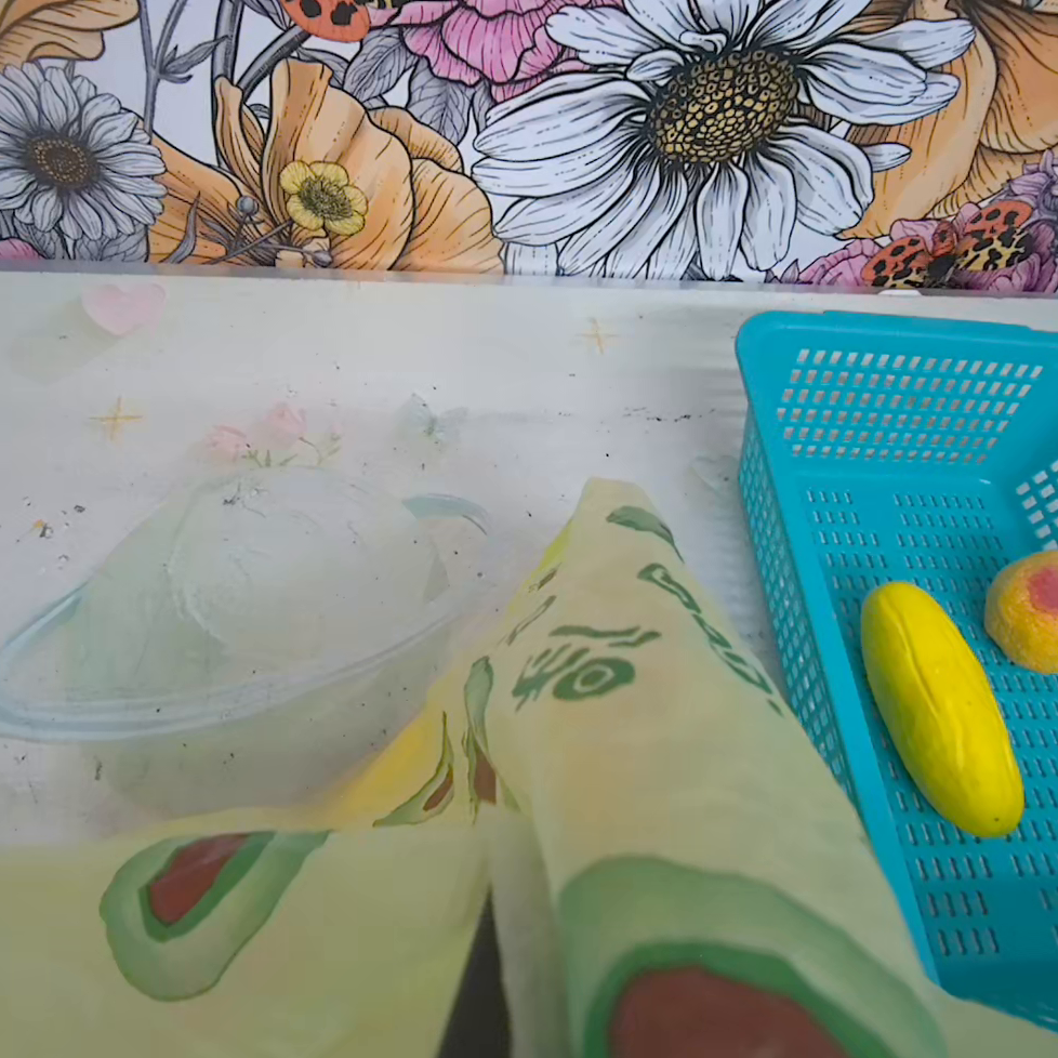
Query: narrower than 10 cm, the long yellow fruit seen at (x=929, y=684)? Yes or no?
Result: yes
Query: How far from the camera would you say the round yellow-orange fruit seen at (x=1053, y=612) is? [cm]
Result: 40.4 cm
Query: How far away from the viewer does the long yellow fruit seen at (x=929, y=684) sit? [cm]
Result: 37.4 cm
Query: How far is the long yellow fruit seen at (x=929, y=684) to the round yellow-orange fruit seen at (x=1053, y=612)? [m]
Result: 0.094 m
